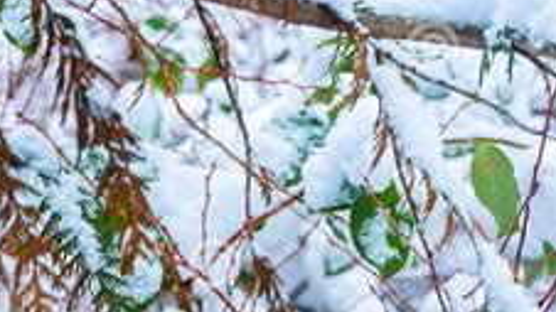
(1) Confirm or deny: the green leaf near (495, 185) is wider than 0.039 m.
Solution: no
(2) How far into the scene is the green leaf near (495, 185), counting from the camera? Use metres. A rough figure will do.
Solution: 1.3 m
